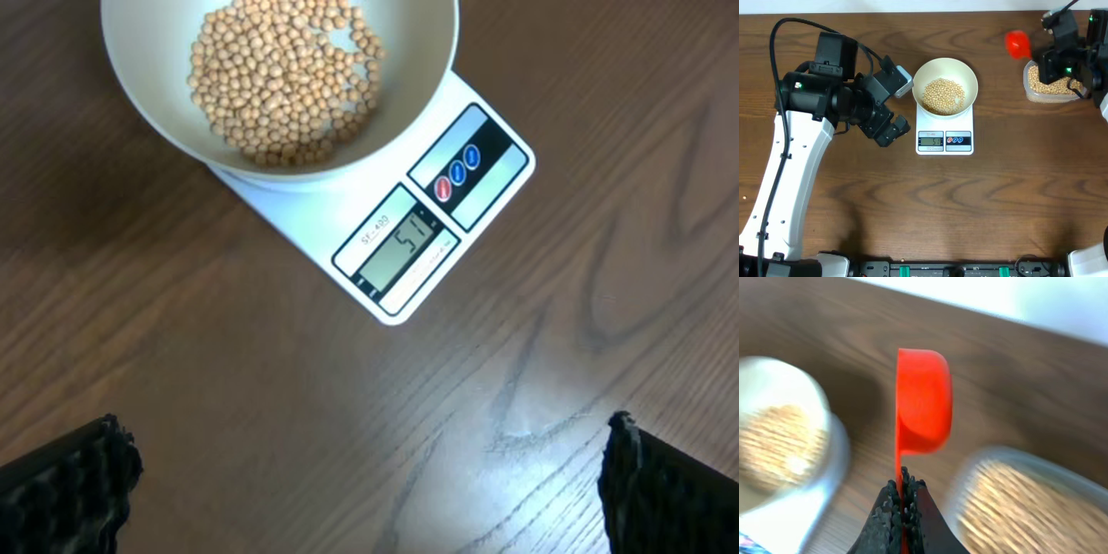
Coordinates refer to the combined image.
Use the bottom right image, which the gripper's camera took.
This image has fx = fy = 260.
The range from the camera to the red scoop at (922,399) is 12.0 centimetres.
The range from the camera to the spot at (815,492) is 29.5 centimetres.
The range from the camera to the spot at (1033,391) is 36.0 centimetres.
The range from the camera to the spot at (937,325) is 40.4 centimetres.
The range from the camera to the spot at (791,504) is 29.0 centimetres.
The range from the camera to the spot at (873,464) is 32.8 centimetres.
